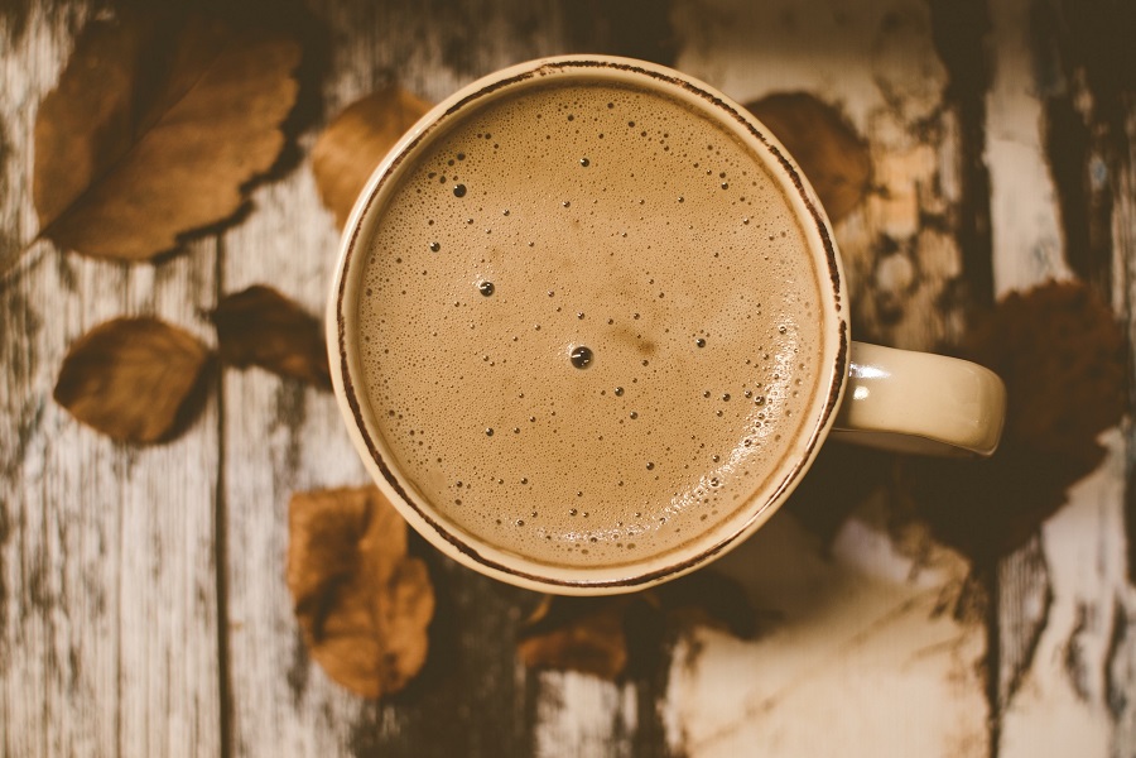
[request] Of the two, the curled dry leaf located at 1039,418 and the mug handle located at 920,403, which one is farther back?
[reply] The curled dry leaf
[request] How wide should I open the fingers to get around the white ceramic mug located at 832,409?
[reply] 0.085m
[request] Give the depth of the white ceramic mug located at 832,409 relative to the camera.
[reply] 0.214m
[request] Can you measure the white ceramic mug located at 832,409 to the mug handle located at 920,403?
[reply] 0.014m
